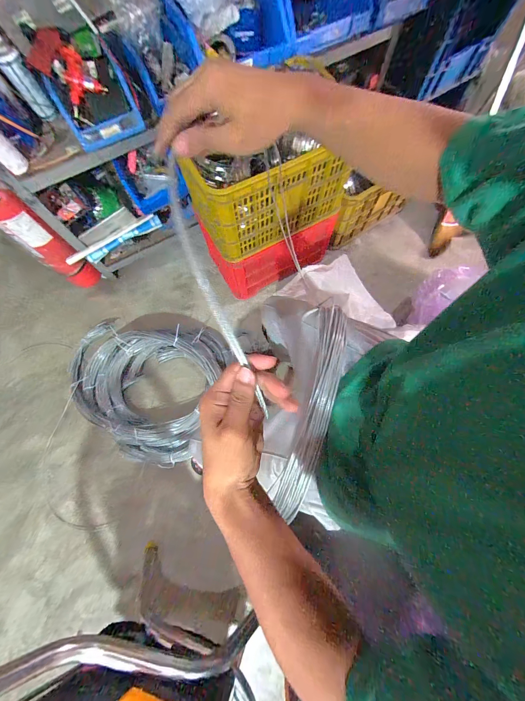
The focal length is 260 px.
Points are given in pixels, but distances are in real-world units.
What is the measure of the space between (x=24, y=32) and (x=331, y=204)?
3.293 ft

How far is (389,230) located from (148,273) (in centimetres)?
126.2

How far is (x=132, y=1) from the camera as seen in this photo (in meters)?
0.741

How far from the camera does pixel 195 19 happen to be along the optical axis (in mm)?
779

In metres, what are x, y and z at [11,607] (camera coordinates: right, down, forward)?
(-1.041, 1.061, 1.079)

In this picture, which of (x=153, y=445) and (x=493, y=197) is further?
(x=153, y=445)

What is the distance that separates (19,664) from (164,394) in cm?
82.5

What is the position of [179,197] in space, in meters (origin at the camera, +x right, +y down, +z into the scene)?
(-0.352, -0.649, 1.106)

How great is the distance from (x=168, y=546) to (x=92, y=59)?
67.95 inches

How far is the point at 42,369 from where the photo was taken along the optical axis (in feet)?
4.345

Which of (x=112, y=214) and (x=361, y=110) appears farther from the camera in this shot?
(x=112, y=214)

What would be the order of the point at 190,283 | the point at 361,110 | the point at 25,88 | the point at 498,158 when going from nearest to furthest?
the point at 498,158 < the point at 361,110 < the point at 25,88 < the point at 190,283

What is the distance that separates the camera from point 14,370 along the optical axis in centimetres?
127.8

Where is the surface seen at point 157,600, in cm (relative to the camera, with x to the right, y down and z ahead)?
(-39.7, 94.8, 98.9)

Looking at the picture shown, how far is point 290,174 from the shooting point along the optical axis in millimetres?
740

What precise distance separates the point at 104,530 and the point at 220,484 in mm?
1242

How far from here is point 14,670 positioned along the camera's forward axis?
440 mm

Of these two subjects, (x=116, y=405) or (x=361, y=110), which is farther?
(x=116, y=405)

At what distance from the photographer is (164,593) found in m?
1.008

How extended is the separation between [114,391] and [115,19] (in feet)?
3.996

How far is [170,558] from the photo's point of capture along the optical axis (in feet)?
3.563

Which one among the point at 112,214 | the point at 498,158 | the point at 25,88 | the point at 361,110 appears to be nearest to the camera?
the point at 498,158

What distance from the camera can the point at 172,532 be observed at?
1131mm
